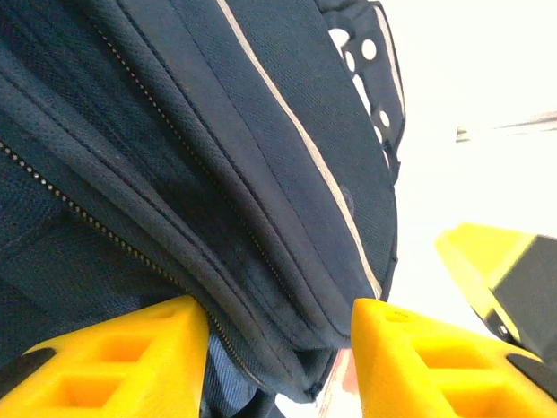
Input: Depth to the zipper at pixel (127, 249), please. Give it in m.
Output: 0.078 m
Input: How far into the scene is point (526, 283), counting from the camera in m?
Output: 0.167 m
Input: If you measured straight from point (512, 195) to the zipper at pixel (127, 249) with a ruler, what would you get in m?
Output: 0.809 m
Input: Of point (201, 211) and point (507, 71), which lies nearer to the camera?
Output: Point (201, 211)
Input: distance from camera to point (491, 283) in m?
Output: 0.170 m
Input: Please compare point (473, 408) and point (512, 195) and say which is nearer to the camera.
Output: Point (473, 408)
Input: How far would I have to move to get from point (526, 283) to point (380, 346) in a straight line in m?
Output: 0.138 m
